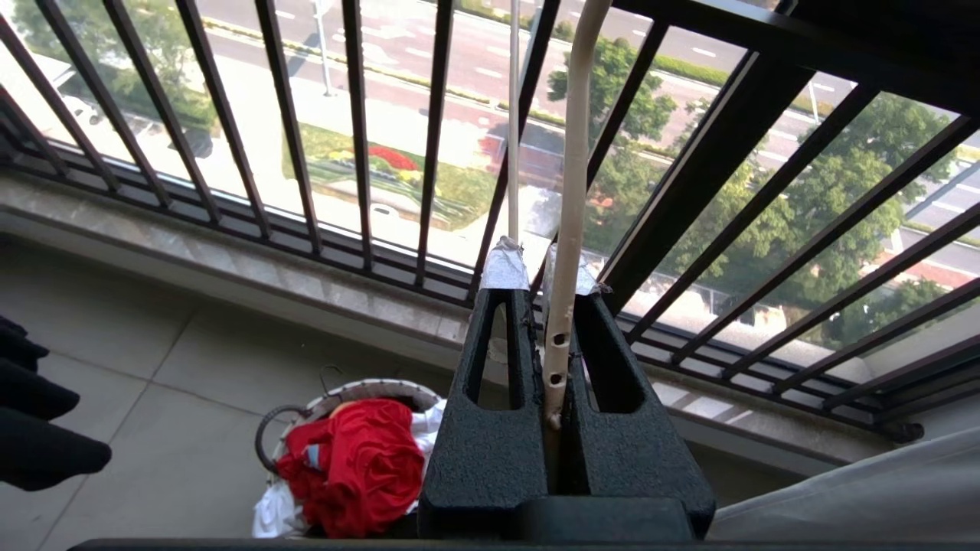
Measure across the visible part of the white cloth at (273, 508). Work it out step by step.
Actual size: about 8.1 cm
Edge pixels: (255, 511), (300, 506)
Size in pixels = sqrt((300 - 255)^2 + (511 - 506)^2) = 45 px
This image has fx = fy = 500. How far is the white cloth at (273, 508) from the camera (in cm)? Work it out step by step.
Depth = focal length * actual size / size in pixels = 500 * 8.1 / 45 = 90.0 cm
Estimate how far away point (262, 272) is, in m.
1.165
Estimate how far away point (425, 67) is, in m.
0.703
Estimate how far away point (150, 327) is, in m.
1.320
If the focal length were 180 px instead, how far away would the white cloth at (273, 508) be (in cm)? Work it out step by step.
Depth = focal length * actual size / size in pixels = 180 * 8.1 / 45 = 32.4 cm
